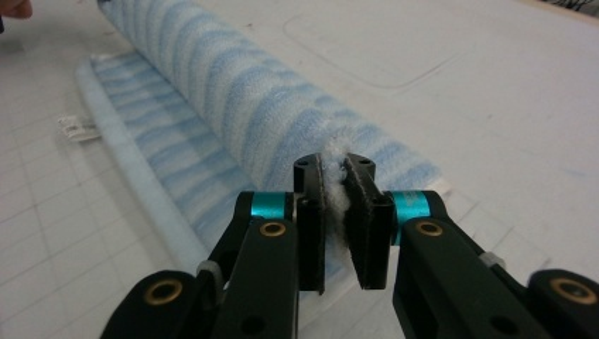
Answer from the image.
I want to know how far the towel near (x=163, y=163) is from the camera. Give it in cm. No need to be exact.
19 cm
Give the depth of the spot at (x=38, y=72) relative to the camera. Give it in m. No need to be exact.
0.25 m
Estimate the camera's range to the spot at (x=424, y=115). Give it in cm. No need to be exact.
21 cm
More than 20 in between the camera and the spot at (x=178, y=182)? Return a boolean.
false
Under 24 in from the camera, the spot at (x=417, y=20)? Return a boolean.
true
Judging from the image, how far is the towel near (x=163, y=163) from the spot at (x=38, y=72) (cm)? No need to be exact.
17 cm
